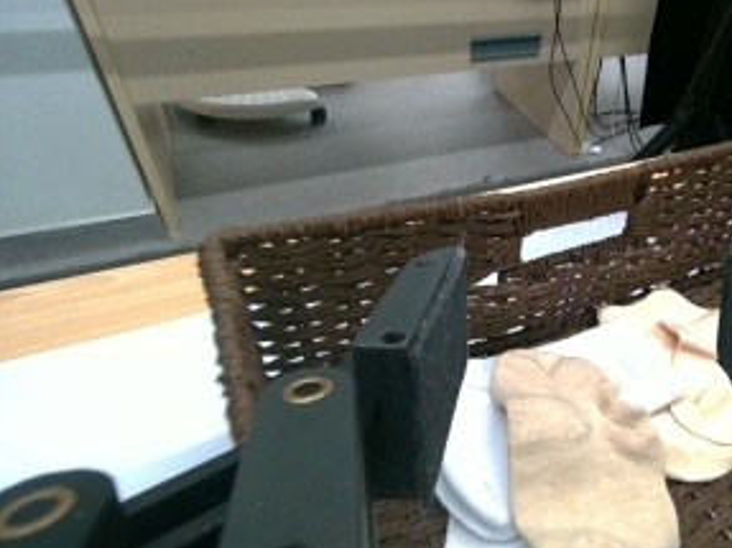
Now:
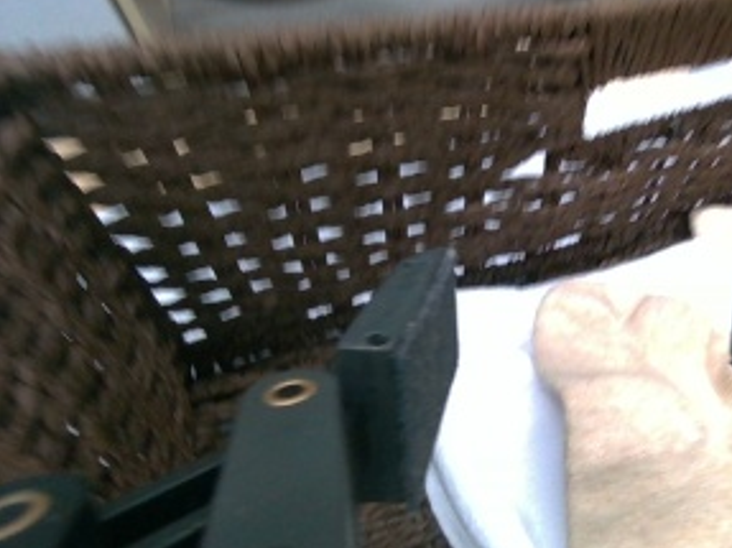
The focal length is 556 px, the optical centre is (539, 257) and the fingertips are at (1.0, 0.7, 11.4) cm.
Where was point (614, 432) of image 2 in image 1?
[535, 424]
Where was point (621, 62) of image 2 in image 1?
[540, 221]
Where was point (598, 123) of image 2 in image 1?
[529, 254]
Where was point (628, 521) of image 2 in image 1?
[544, 476]
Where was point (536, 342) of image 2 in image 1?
[492, 384]
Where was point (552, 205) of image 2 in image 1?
[503, 303]
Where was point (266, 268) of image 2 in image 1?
[329, 341]
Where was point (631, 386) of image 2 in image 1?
[546, 401]
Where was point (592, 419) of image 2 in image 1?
[522, 417]
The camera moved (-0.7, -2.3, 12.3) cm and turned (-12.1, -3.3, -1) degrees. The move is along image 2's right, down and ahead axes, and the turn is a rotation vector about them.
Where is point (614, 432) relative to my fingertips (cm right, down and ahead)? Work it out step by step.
In image 1: (535, 424)
Lens distortion: small
Corrected for the turn = (535, 424) rotated by (12.1, 3.3, 1) degrees = (565, 302)
Shift in y = 302 - 432 = -130 px
Pixels from centre = 302 - 257 = 45 px
Depth = (focal length * move down - pixels from centre * move ahead) / shift = (556 * (-2.3) - 45 * 12.3) / (-130) = (-1278.8 - 553.5) / (-130) = -1832.3 / (-130) = 14.1 cm
Right of the camera = (x - centre x) * depth / focal length = (614 - 539) * 14.1 / 556 = 1.9 cm
Down from the camera = (y - centre y) * depth / focal length = (432 - 257) * 14.1 / 556 = 4.4 cm
Offset = (right, down, depth) - fingertips = (1.9, 4.4, 14.1) - (1.0, 0.7, 11.4) = (0.9, 3.7, 2.7) cm
Is that point where the fingertips would close? no
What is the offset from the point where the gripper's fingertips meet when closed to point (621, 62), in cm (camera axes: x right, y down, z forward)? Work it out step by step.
In image 1: (540, 221)
Lens distortion: small
Corrected for the turn = (540, 221) rotated by (12.1, 3.3, 1) degrees = (575, 100)
Shift in x = 575 - 621 = -46 px
Pixels from centre = 575 - 539 = 36 px
Depth = (focal length * move right - pixels from centre * move ahead) / shift = (556 * (-0.7) - 36 * 12.3) / (-46) = (-389.2 - 442.8) / (-46) = -832 / (-46) = 18.1 cm
Right of the camera = (x - centre x) * depth / focal length = (621 - 539) * 18.1 / 556 = 2.7 cm
Down from the camera = (y - centre y) * depth / focal length = (62 - 257) * 18.1 / 556 = -6.3 cm
Offset = (right, down, depth) - fingertips = (2.7, -6.3, 18.1) - (1.0, 0.7, 11.4) = (1.7, -7.0, 6.7) cm
Is that point where the fingertips would close? no
